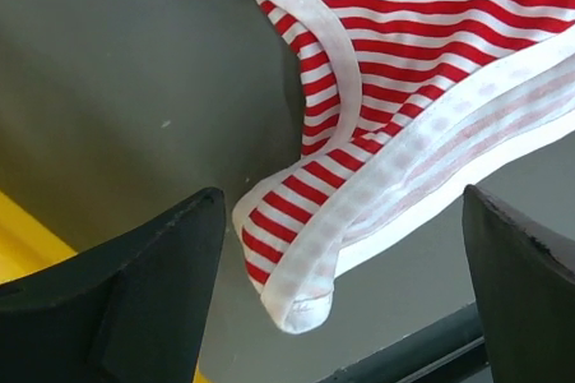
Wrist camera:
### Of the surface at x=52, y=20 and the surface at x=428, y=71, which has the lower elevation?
surface at x=52, y=20

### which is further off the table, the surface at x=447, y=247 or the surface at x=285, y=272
surface at x=285, y=272

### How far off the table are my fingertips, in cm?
6.9

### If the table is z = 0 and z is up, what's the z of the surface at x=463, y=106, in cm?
5.0

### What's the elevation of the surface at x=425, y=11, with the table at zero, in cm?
3.4

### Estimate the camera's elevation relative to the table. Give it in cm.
20.4

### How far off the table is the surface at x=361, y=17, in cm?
2.2

